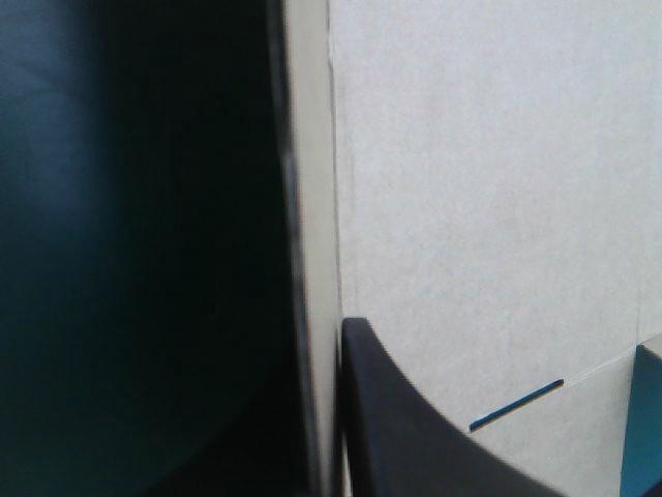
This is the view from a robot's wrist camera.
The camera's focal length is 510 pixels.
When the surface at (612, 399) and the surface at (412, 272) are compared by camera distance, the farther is the surface at (612, 399).
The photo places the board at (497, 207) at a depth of 0.200 m.
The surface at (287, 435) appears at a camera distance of 0.072 m.
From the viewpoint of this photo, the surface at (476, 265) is 0.199 m away.
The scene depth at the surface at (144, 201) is 0.128 m.
